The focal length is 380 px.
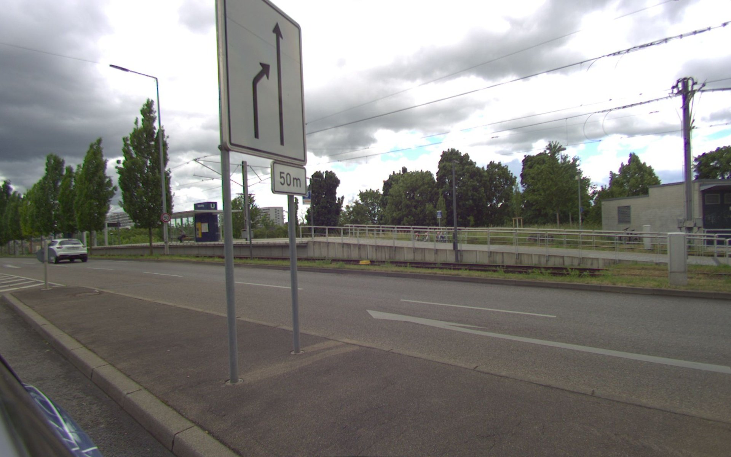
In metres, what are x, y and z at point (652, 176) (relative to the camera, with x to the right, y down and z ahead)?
(30.52, -5.19, 39.65)

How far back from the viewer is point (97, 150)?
32.9 m

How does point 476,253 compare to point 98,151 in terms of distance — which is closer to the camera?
point 476,253

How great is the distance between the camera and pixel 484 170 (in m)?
45.1

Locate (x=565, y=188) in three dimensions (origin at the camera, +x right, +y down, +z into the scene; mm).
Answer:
(16721, -3057, 30951)

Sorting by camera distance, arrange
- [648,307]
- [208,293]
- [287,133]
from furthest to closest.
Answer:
[208,293] → [648,307] → [287,133]

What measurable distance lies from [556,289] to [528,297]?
1.45 meters

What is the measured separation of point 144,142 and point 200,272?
51.1 ft

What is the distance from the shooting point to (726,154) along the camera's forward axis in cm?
4054

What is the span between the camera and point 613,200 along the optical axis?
96.8ft

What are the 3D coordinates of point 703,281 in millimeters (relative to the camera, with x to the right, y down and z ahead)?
(8853, 1352, 9795)

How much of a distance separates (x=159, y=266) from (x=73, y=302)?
1242 cm

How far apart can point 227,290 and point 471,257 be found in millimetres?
11392

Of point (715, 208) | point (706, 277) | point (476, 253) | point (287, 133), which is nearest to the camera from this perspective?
point (287, 133)

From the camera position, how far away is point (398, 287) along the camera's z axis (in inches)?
388

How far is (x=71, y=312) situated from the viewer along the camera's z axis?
6.74 m

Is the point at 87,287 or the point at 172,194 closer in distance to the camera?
the point at 87,287

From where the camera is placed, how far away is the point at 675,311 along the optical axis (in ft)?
21.3

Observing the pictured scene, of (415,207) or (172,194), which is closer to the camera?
(172,194)

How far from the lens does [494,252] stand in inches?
669

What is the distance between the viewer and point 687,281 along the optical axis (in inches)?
335

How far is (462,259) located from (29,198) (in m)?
54.0

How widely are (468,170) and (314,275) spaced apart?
1377 inches
